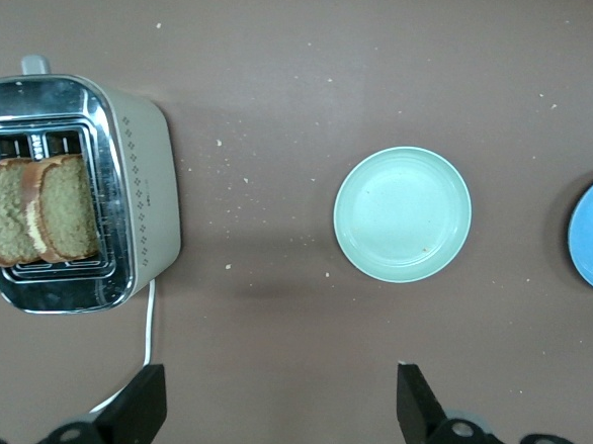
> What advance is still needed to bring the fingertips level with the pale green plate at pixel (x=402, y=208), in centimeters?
About 42.1 cm.
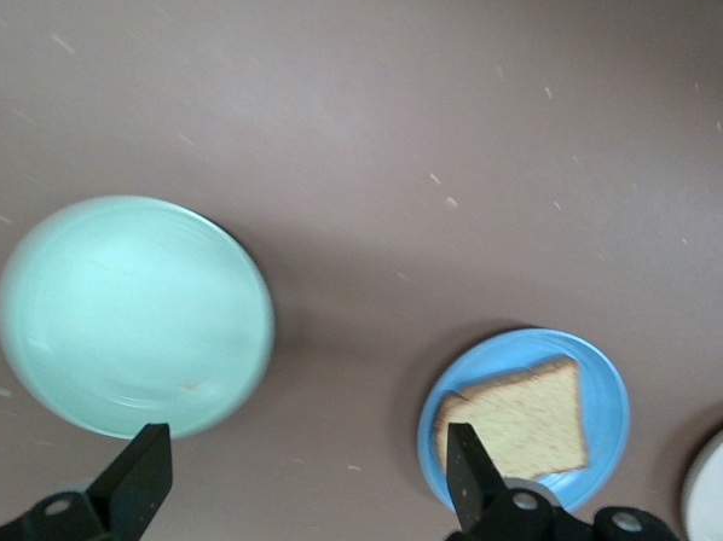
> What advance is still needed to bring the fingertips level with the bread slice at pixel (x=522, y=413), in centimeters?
About 24.2 cm.
